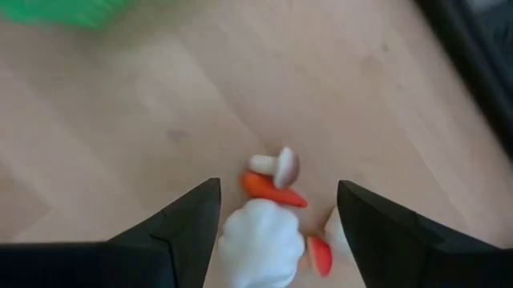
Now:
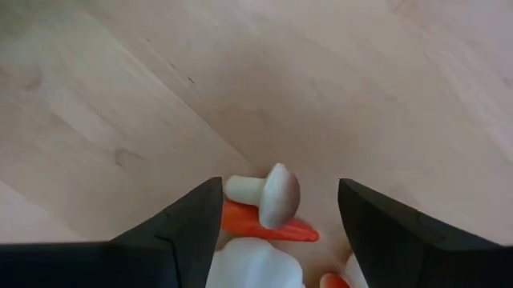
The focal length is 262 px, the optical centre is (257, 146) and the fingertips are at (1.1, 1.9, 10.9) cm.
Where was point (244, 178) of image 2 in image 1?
[263, 156]
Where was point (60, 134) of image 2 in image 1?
[137, 114]
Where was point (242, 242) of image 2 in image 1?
[258, 202]
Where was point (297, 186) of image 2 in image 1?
[297, 161]
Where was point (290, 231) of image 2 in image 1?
[290, 197]
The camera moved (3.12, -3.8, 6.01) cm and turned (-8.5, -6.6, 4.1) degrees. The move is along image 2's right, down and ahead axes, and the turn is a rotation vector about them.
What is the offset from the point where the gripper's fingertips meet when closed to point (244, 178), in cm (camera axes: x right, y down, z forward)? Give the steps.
Same point in image 1: (263, 156)
Lens distortion: small
With the camera's turn undone = (263, 156) rotated by (8.5, 6.6, -4.1) degrees = (293, 115)
Parallax in y = 115 - 178 = -63 px
Pixels from centre = 115 - 146 = -31 px
Depth = (focal length × move down - pixels from centre × move ahead) / parallax = (262 × (-3.8) - (-31) × 6.01) / (-63) = (-995.6 - (-186.31)) / (-63) = -809.29 / (-63) = 12.8 cm
Right of the camera = (x - centre x) × depth / focal length = (244 - 257) × 12.8 / 262 = -0.6 cm
Down from the camera = (y - centre y) × depth / focal length = (178 - 146) × 12.8 / 262 = 1.6 cm
Offset = (right, down, depth) - fingertips = (-0.6, 1.6, 12.8) - (1.1, 1.9, 10.9) = (-1.7, -0.3, 1.9) cm
Would closing now pinch that exact spot? no
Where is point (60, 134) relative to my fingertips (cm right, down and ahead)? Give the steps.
Same point in image 1: (137, 114)
Lens distortion: small
With the camera's turn undone = (137, 114) rotated by (8.5, 6.6, -4.1) degrees = (166, 83)
Parallax in x = 166 - 60 = 106 px
Pixels from centre = 166 - 257 = -91 px
Depth = (focal length × move right - pixels from centre × move ahead) / parallax = (262 × 3.12 - (-91) × 6.01) / 106 = (817.44 - (-546.91)) / 106 = 1364.35 / 106 = 12.9 cm
Right of the camera ≈ -9.9 cm
Down from the camera ≈ -0.6 cm
Offset = (right, down, depth) - fingertips = (-9.9, -0.6, 12.9) - (1.1, 1.9, 10.9) = (-11.0, -2.5, 2.0) cm
Would closing now pinch that exact spot? no
